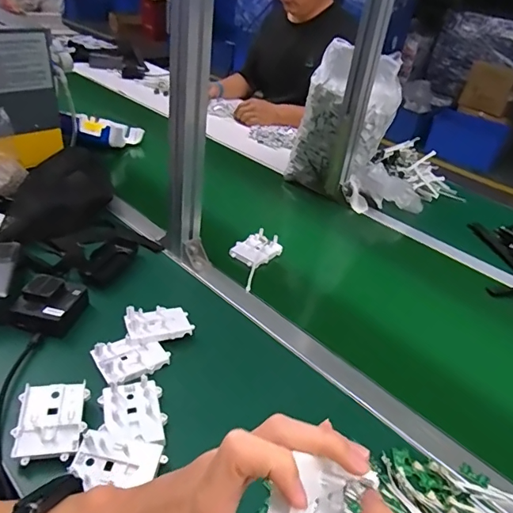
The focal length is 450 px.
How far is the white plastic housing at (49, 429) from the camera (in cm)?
48.3
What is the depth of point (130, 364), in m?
0.569
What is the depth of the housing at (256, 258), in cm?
81.6
